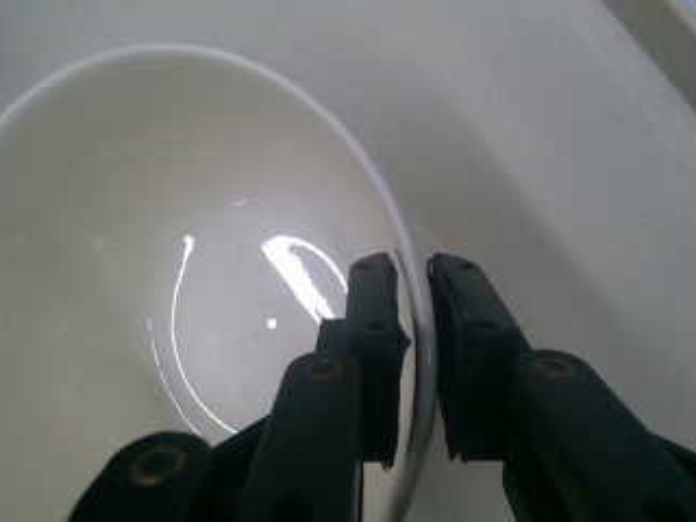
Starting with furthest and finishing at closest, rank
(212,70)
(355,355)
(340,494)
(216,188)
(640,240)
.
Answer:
(216,188), (640,240), (212,70), (355,355), (340,494)

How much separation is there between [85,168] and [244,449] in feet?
0.342

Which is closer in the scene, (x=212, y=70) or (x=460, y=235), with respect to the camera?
(x=212, y=70)

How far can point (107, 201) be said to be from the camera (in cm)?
14.6

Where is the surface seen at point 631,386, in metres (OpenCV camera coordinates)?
(0.076, 0.033, 0.122)

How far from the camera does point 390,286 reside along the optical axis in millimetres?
87

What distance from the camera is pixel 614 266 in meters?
0.125

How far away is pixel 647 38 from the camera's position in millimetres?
120

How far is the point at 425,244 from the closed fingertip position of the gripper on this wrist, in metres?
0.035

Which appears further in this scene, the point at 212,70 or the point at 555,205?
the point at 555,205

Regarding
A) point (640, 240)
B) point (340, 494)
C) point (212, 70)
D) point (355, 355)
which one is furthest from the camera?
point (640, 240)

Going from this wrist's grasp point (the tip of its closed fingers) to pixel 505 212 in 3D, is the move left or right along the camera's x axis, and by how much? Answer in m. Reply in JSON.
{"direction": "right", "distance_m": 0.031}

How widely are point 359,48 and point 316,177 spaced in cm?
5.6

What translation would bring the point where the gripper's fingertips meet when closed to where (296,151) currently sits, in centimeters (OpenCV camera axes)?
(-2.7, -3.3, 0.5)

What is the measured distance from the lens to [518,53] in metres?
0.135

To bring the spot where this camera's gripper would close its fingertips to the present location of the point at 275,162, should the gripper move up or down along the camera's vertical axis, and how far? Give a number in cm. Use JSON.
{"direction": "up", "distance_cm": 3.3}

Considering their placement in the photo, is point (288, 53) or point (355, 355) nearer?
point (355, 355)

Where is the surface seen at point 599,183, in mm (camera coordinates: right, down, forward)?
(69, -21, 127)

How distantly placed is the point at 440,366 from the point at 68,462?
0.128 m

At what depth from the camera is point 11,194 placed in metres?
0.129

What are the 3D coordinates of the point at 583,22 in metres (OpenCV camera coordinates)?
(0.067, -0.067, 0.129)

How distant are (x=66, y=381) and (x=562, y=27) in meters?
0.188

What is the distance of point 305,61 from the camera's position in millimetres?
160

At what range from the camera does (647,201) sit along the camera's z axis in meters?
0.122

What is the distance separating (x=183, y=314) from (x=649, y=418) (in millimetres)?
147

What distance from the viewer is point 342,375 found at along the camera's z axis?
0.067 m

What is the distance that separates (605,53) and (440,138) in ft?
0.165
